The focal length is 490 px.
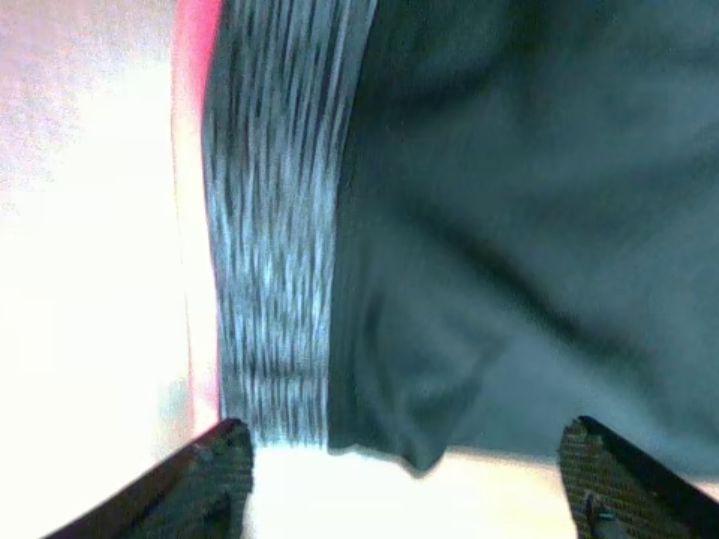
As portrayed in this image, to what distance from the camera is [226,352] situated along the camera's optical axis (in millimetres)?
175

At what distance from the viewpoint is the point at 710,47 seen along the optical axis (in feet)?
0.445

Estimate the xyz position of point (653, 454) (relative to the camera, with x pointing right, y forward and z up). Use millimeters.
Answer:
(156, 242, -99)

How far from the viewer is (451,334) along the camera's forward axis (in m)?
0.183

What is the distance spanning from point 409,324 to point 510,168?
6.6 centimetres

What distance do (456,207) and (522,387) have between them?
0.309 feet

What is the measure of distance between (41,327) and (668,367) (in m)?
0.247

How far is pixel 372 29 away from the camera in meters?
0.126

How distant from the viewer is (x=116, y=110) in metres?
0.130

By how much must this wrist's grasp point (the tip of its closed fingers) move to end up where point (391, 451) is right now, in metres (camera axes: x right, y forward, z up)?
(0.006, 0.120, -0.047)

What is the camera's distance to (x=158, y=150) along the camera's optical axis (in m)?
0.137

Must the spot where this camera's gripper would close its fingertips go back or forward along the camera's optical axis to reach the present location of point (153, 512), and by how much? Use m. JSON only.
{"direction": "back", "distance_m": 0.032}

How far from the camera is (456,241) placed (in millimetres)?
162

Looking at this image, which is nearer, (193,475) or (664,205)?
(193,475)

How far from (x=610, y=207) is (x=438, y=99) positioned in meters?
0.074

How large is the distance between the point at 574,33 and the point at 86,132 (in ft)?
0.440

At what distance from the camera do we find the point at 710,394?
22.4 centimetres

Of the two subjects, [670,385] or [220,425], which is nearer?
[220,425]

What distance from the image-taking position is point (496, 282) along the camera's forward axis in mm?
172

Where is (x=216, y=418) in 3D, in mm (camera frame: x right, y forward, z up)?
(-54, 191, -57)

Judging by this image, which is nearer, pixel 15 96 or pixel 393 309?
pixel 15 96

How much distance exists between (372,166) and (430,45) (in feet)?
0.122

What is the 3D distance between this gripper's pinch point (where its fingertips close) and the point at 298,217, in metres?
0.080

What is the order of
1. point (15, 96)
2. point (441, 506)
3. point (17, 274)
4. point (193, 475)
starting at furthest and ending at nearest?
point (441, 506), point (17, 274), point (15, 96), point (193, 475)

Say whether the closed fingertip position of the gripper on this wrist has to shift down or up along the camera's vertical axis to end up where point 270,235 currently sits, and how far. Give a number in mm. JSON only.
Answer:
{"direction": "up", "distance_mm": 44}

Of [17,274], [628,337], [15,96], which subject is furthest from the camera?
[628,337]

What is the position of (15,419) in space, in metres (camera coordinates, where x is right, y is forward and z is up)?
(-0.119, 0.180, -0.052)
